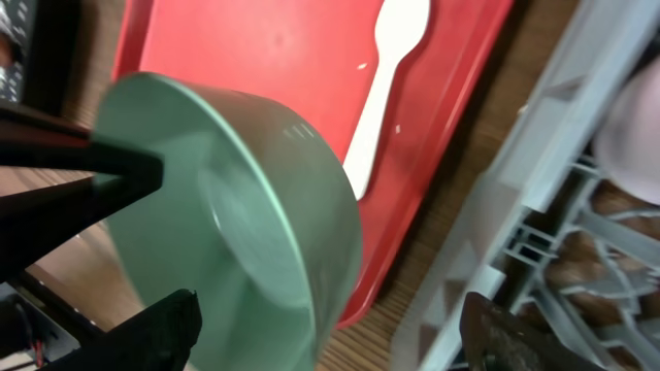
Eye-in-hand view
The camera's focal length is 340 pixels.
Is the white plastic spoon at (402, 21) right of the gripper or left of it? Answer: Right
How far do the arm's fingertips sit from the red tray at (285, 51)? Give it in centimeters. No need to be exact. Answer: 22 cm
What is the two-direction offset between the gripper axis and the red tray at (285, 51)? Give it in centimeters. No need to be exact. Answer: Left: 3 cm and up: 6 cm
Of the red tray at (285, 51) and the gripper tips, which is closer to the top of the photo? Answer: The red tray at (285, 51)
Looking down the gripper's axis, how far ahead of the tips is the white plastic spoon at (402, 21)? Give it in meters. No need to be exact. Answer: 0.18 m
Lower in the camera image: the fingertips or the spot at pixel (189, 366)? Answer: The spot at pixel (189, 366)
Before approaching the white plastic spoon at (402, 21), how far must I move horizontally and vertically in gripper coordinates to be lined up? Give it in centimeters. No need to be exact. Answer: Right: 5 cm and up: 8 cm
